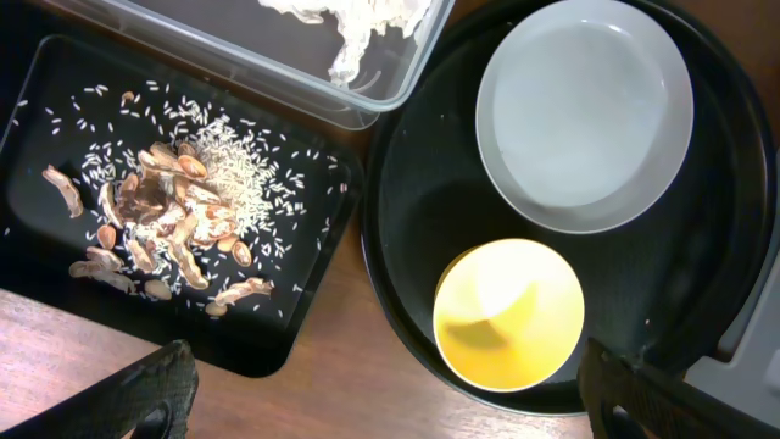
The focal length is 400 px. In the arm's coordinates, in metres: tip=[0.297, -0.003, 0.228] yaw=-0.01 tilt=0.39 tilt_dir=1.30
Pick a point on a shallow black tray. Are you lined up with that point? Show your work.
Shallow black tray: at (262, 329)
Spot straight below the gripper: (361, 239)
Gap right in the picture ≈ -0.082 m
Gap up in the picture ≈ -0.076 m
Picture right, in the arm's axes = (cos(yaw), sin(yaw)) = (cos(-0.01), sin(-0.01)) = (1.000, -0.010)
Picture up, in the arm's axes = (-sin(yaw), cos(yaw)) = (0.010, 1.000)
Move = gap right × picture right + gap up × picture up = -0.082 × (1.000, -0.010) + (-0.076) × (0.010, 1.000) = (-0.083, -0.075) m
Target = tip + move = (0.297, -0.003) + (-0.083, -0.075) = (0.214, -0.078) m
Length of the move = √((-0.083)² + (-0.075)²) = 0.112 m
Lined up (within 0.02 m)? 0.112 ≥ 0.02, so no
